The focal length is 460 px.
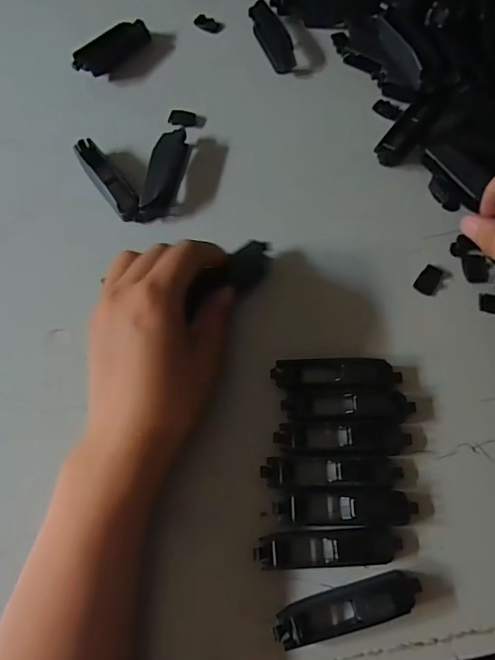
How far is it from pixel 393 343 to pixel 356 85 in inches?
8.50

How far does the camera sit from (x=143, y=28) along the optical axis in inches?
15.13

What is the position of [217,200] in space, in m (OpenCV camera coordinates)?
(-0.022, -0.093, 0.329)

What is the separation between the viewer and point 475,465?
26.0 cm

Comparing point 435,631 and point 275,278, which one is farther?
point 275,278

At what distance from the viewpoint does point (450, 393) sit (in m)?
0.275

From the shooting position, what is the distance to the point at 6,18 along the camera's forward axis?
0.365 metres

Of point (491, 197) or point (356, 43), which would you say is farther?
point (356, 43)

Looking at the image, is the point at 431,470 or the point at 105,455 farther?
the point at 431,470

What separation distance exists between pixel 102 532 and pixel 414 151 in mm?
316

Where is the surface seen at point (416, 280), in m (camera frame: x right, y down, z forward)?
(0.110, -0.032, 0.301)

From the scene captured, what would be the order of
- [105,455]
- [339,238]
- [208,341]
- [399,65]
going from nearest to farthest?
1. [105,455]
2. [208,341]
3. [339,238]
4. [399,65]

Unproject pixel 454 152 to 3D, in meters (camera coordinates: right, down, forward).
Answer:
(0.143, -0.123, 0.319)

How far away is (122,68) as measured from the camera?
37.7 cm

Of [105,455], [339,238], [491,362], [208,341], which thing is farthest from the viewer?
[339,238]

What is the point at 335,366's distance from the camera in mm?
270

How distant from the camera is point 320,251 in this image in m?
0.313

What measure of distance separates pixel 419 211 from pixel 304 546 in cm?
22.9

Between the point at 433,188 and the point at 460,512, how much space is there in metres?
0.214

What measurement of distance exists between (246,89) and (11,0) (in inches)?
7.90

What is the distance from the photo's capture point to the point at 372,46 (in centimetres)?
36.3

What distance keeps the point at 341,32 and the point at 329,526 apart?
379 millimetres

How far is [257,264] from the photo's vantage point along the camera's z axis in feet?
0.973
